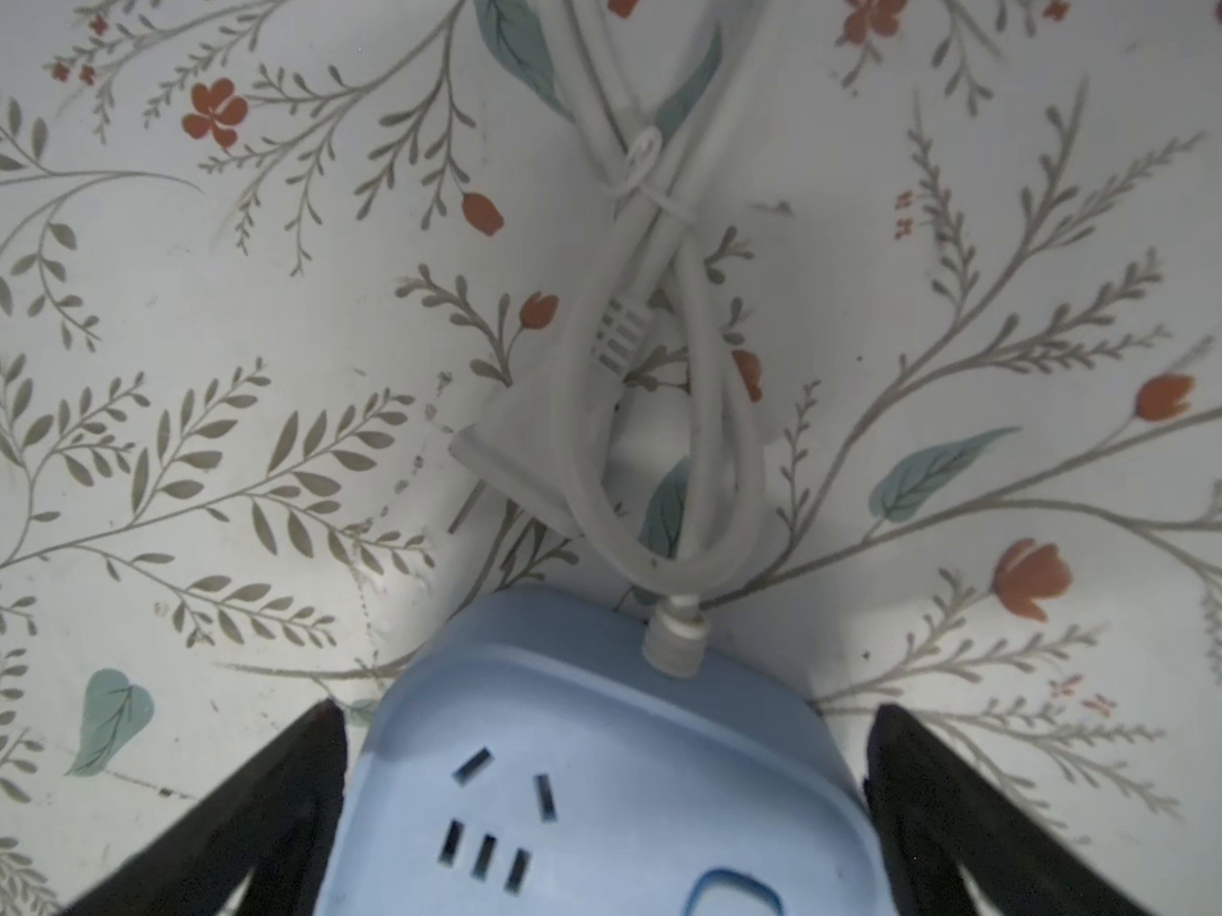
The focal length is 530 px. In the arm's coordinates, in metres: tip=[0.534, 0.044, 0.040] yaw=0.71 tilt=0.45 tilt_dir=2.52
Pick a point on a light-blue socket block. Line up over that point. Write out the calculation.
Light-blue socket block: at (617, 748)
Going straight down, the gripper lands at: (601, 732)
Offset right in the picture ~ 0.003 m
Offset up in the picture ~ 0.001 m
Picture right, in the arm's axes = (cos(yaw), sin(yaw)) = (cos(0.71), sin(0.71)) = (0.758, 0.652)
Picture up, in the arm's axes = (-sin(yaw), cos(yaw)) = (-0.652, 0.758)
Move = offset right * picture right + offset up * picture up = 0.003 * (0.758, 0.652) + 0.001 * (-0.652, 0.758) = (0.002, 0.003) m
New position = tip + move = (0.534, 0.044) + (0.002, 0.003) = (0.536, 0.047) m
Length of the move = sqrt(0.002**2 + 0.003**2) = 0.004 m
Lined up before the move (within 0.02 m)? 0.004 < 0.02, so yes
